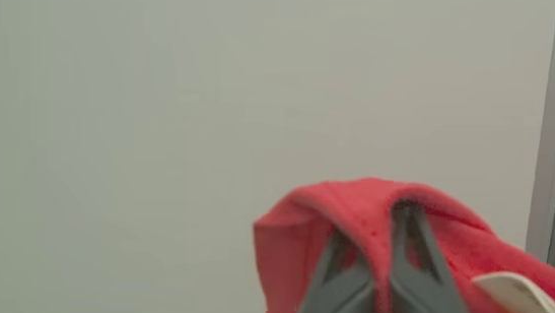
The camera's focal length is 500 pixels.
The range from the camera to the spot at pixel x=124, y=299 is 43 cm.
The picture puts the spot at pixel x=111, y=275 at a depth of 42 cm.
Seen from the camera, the spot at pixel x=448, y=106 lies at a depth of 38 cm.
The camera is separated from the spot at pixel x=470, y=142 by 39 cm.
From the viewpoint of this photo, the spot at pixel x=129, y=26 is 37 cm away.
As far as I can tell, the spot at pixel x=202, y=239 is 41 cm from the camera.
In camera coordinates, the spot at pixel x=145, y=192 has a depth of 40 cm.
